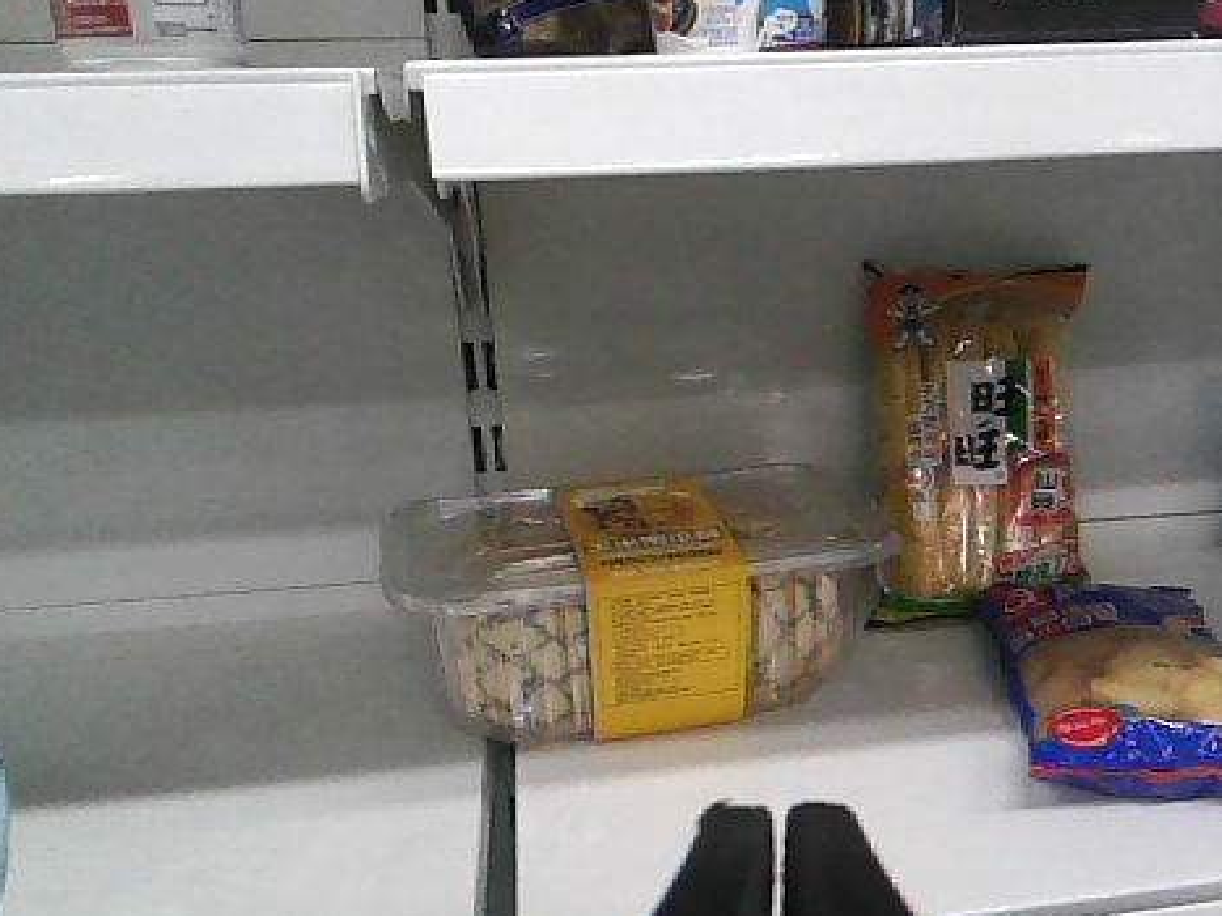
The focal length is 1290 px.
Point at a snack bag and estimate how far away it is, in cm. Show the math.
Position in the image: (969, 344)
Edge pixels: (975, 276), (983, 587)
Span in the image = √((983 − 975)² + (587 − 276)²) = 311 px
True span ≈ 17.9 cm
Distance = focal length × true span ÷ span in the image = 1290 × 17.9 ÷ 311 = 74.2 cm
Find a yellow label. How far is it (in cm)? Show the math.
Position in the image: (660, 558)
Edge pixels: (589, 613), (747, 589)
Span in the image = √((747 − 589)² + (613 − 589)²) = 160 px
True span ≈ 7.3 cm
Distance = focal length × true span ÷ span in the image = 1290 × 7.3 ÷ 160 = 58.9 cm
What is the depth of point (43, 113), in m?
0.368
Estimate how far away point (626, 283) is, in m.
0.738
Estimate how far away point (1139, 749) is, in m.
0.544
